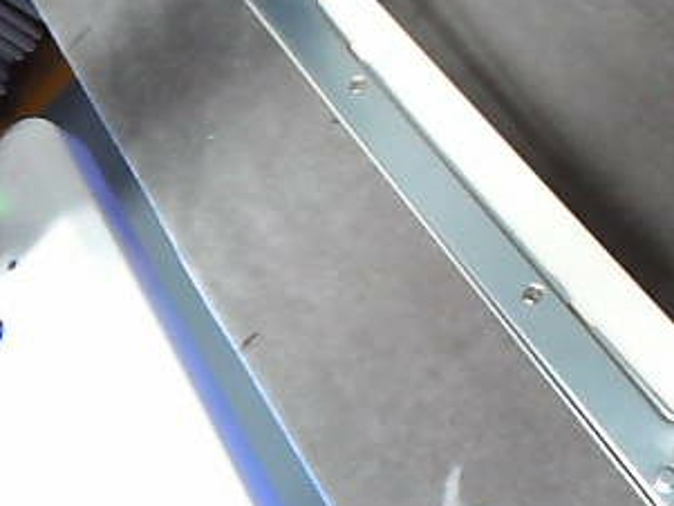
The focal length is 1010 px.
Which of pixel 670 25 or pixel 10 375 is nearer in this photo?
pixel 670 25

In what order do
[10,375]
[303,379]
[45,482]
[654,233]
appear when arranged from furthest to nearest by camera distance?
1. [10,375]
2. [45,482]
3. [303,379]
4. [654,233]

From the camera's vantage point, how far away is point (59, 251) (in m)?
0.52

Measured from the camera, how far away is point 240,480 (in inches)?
16.41

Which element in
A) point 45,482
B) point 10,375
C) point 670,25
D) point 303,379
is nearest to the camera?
point 670,25

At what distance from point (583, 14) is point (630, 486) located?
19.0 centimetres

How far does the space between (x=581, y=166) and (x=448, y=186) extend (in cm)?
5.2

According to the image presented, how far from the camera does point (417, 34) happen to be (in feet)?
1.48

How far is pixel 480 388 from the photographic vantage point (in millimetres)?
376

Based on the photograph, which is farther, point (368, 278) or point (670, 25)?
point (368, 278)

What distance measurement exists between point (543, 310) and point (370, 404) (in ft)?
0.28

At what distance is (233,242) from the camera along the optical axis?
46.6cm

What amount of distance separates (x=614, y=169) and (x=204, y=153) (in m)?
0.20

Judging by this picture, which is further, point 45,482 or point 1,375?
point 1,375

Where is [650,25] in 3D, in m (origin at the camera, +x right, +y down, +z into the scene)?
(0.120, -0.087, 0.387)

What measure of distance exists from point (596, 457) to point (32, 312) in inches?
11.81

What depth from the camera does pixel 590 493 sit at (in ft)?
1.11

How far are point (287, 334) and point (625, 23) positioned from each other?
18.6 centimetres

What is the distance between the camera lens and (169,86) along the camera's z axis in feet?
1.72

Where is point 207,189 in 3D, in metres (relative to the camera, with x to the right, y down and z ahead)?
(-0.060, -0.029, 0.486)

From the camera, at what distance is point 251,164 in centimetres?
47.7

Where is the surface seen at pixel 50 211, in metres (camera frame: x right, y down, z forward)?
(-0.144, -0.020, 0.536)

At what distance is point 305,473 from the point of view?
40.7 centimetres
